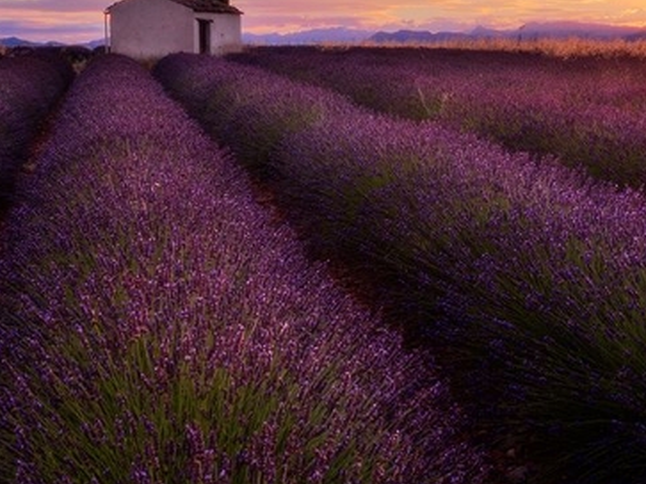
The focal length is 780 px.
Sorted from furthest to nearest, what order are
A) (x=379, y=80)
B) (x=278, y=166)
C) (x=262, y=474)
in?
(x=379, y=80), (x=278, y=166), (x=262, y=474)

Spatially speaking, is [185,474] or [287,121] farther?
[287,121]

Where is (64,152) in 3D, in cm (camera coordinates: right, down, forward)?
(-197, -70, 613)

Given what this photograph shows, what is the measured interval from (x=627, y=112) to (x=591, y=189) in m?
3.57

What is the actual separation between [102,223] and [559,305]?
6.67 ft

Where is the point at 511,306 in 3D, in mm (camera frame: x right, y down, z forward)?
(787, 269, 3255)

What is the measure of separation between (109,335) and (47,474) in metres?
0.57

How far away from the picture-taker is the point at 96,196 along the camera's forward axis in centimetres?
409

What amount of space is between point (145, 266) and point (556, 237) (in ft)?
5.69

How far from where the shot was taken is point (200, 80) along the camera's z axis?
1560 centimetres

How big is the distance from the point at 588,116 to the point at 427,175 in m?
3.48

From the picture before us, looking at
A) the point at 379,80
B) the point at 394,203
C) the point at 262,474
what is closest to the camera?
the point at 262,474

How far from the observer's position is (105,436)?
1.80m

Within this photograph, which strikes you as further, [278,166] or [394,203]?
[278,166]

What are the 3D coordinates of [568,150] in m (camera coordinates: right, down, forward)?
(2.12, -0.79, 6.61)

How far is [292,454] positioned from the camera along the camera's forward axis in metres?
1.74

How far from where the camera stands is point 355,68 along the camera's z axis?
711 inches

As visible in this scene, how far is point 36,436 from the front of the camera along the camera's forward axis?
1954mm

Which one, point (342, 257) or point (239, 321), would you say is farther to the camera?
point (342, 257)

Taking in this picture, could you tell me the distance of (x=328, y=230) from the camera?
5.74 metres

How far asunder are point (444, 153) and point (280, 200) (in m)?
2.24

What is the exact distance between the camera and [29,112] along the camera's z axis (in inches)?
498

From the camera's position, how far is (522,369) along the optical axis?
3038 mm
